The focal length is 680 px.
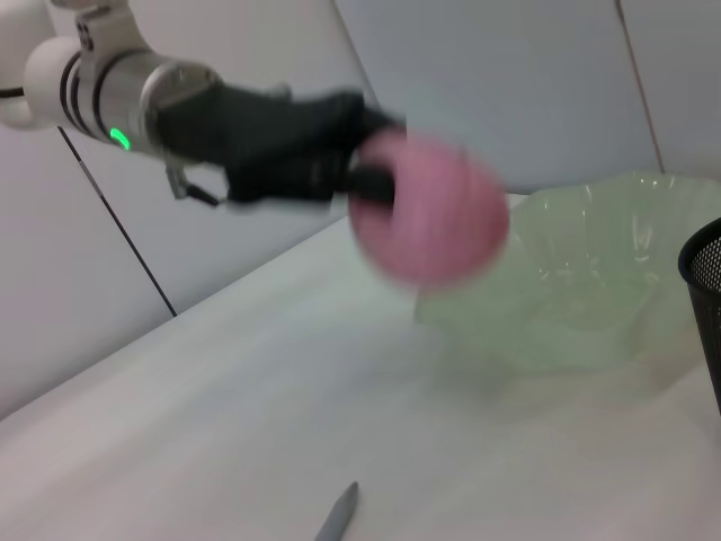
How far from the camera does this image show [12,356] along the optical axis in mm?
783

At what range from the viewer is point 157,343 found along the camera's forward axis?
30.92 inches

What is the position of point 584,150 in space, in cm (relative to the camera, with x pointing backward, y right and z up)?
(-62.8, 19.7, 11.1)

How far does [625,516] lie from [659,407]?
0.078 meters

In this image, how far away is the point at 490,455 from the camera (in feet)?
1.303

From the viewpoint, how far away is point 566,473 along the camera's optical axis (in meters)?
0.362

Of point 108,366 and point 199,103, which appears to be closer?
point 199,103

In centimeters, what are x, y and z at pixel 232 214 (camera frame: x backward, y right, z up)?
(-85.7, -17.0, 7.2)

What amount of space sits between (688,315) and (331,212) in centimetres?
57.6

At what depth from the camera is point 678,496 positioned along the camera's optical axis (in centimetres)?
32.1

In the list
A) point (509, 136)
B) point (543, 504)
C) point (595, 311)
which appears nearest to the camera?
point (543, 504)

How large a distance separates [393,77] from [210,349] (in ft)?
1.286

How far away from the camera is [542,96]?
634 millimetres

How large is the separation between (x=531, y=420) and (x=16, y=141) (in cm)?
62.3

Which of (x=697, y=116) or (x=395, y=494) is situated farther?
(x=697, y=116)

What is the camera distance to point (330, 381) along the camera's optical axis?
547mm

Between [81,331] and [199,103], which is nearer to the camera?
[199,103]

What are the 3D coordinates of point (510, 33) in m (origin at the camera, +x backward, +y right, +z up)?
(-0.627, 0.130, 0.218)

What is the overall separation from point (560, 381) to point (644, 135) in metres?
0.245

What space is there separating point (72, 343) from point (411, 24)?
53.3cm

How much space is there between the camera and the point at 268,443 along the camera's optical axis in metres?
0.503

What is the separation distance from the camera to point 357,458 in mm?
446

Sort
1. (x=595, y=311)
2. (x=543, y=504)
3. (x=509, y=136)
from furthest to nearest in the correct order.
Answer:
(x=509, y=136) → (x=595, y=311) → (x=543, y=504)
